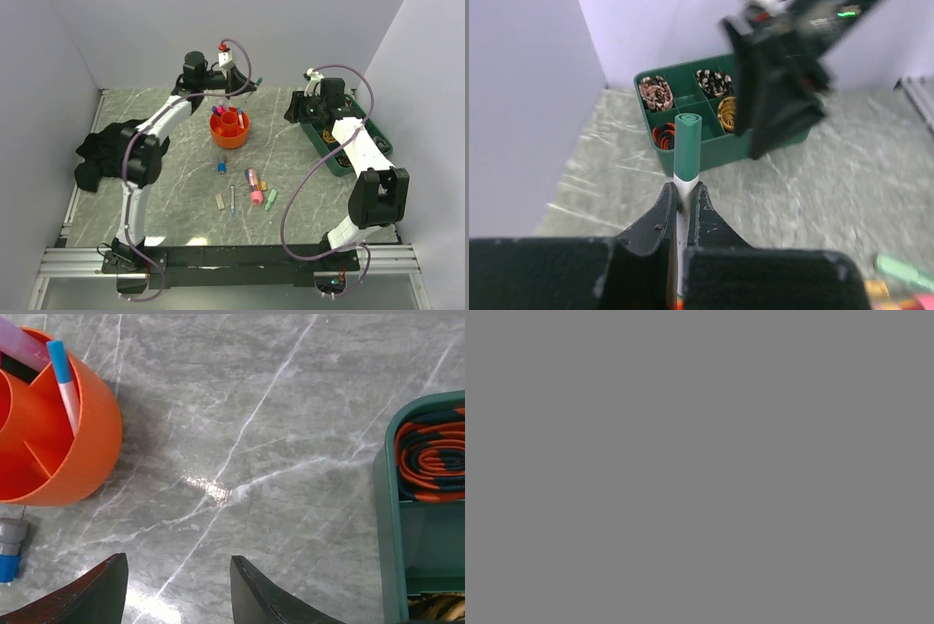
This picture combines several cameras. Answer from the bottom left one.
Query: Quick one: depth of the green tray at (388, 522) (cm)? A rough figure will do. Answer in JSON.
Result: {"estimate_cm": 23}
Query: How far left or right of the fingertips is the green tray at (388, 522) (cm)? A rough figure will do. Answer in JSON. Use signs: + is right.
Result: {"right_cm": 14}
